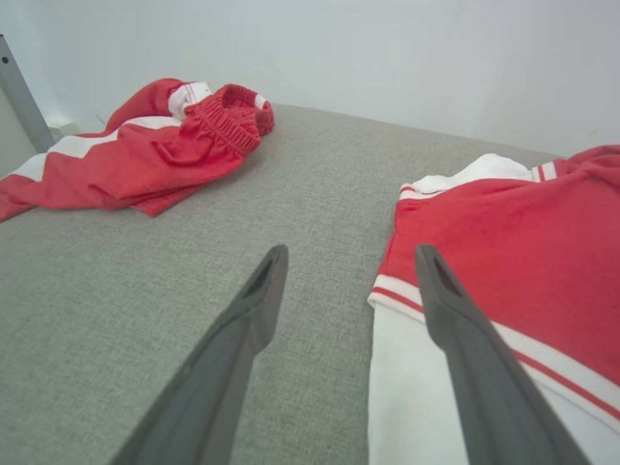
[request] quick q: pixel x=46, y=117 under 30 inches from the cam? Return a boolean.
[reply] false
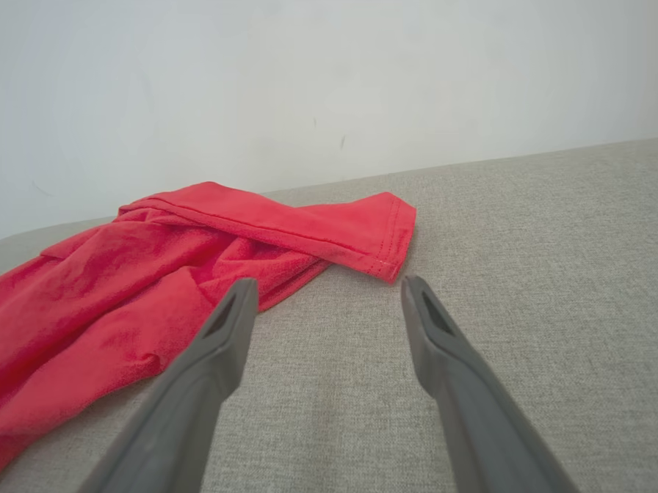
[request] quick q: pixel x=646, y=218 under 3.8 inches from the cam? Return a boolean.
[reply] false
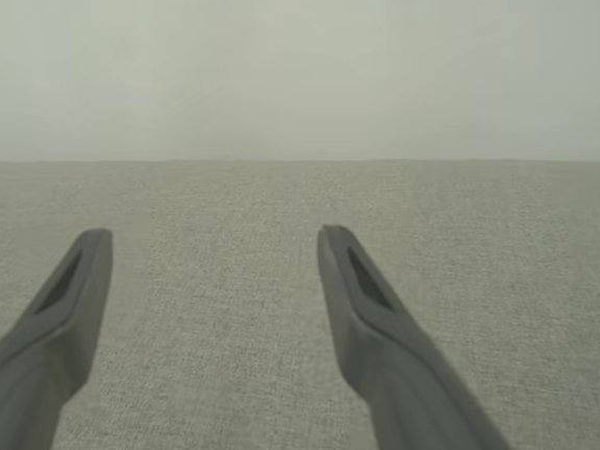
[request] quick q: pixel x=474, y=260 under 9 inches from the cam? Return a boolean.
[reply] false
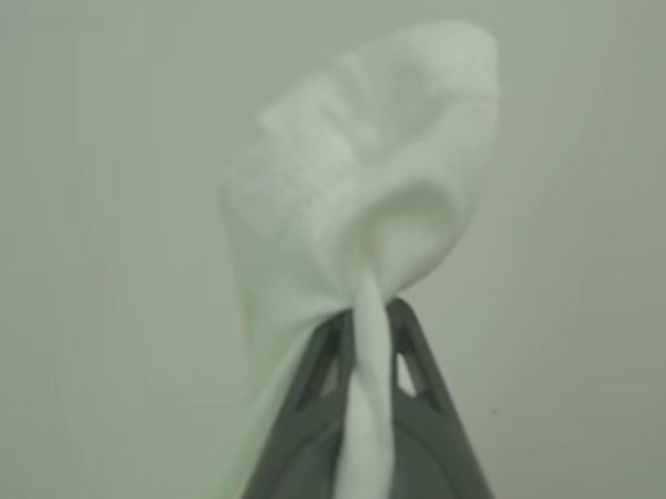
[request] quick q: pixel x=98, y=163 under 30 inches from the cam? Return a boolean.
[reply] true
